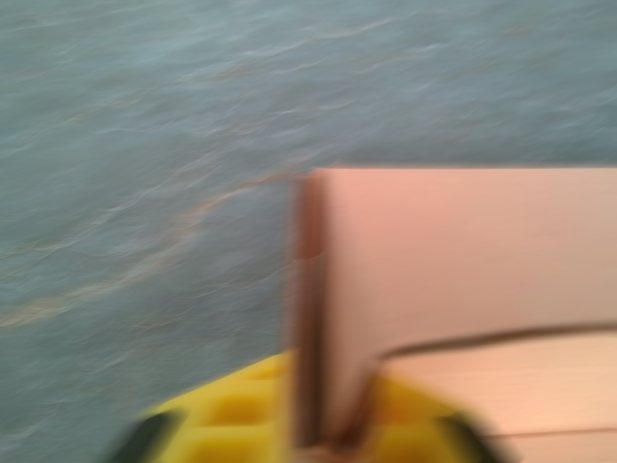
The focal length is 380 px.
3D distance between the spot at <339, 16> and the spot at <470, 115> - 12.8 centimetres
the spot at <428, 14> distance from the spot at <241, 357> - 29.8 centimetres
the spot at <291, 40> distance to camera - 27.5 centimetres
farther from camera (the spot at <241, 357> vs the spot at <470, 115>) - the spot at <470, 115>
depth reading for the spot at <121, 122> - 22.6 centimetres
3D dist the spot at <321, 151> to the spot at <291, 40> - 10.3 centimetres
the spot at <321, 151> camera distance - 23.1 centimetres
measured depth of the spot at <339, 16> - 29.3 centimetres
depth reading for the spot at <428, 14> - 30.5 centimetres
